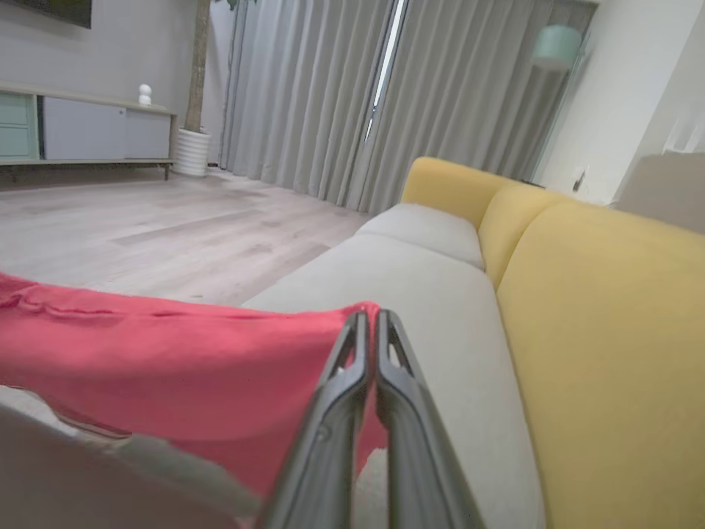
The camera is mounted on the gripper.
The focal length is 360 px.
sensor-to-spot at column 423, row 188 distance (cm) = 250
the spot at column 211, row 249 observed depth (cm) = 177
farther item, the spot at column 338, row 54 vs the spot at column 40, row 90 = spot at column 338, row 54
front-most of the spot at column 118, row 238, the spot at column 307, row 247 = spot at column 118, row 238
